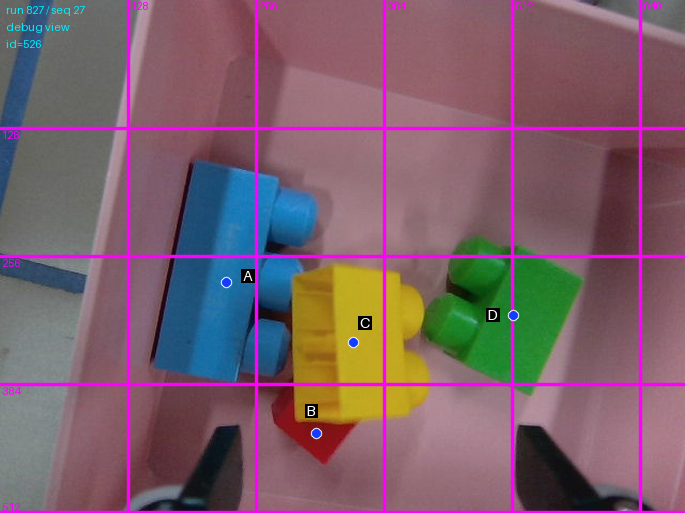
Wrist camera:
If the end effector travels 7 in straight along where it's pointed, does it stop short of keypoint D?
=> no
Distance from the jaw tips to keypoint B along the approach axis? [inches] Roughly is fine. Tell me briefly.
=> It's 3 in.
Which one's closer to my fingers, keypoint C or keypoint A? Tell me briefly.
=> Keypoint C sits closer.
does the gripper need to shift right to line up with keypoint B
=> no
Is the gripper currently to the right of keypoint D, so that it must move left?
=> no
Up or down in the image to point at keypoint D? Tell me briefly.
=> Camera frame says up.
